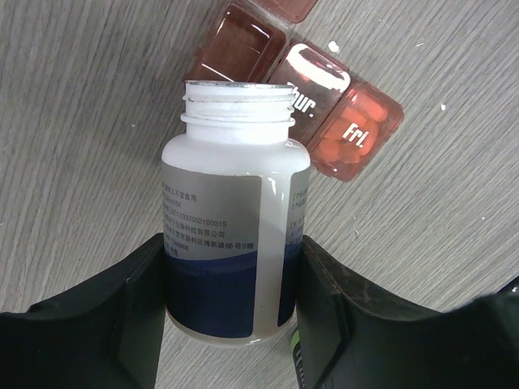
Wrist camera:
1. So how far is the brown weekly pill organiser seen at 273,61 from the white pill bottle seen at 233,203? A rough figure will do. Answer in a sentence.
As the crow flies, the brown weekly pill organiser seen at 273,61 to the white pill bottle seen at 233,203 is 6cm.
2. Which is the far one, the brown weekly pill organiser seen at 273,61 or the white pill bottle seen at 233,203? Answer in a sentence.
Depth comparison of the brown weekly pill organiser seen at 273,61 and the white pill bottle seen at 233,203: the farther is the brown weekly pill organiser.
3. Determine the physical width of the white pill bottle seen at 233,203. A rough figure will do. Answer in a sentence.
The estimated width of the white pill bottle seen at 233,203 is 4cm.
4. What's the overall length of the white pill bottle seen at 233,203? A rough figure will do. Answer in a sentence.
Physically, the white pill bottle seen at 233,203 is about 8cm in length.
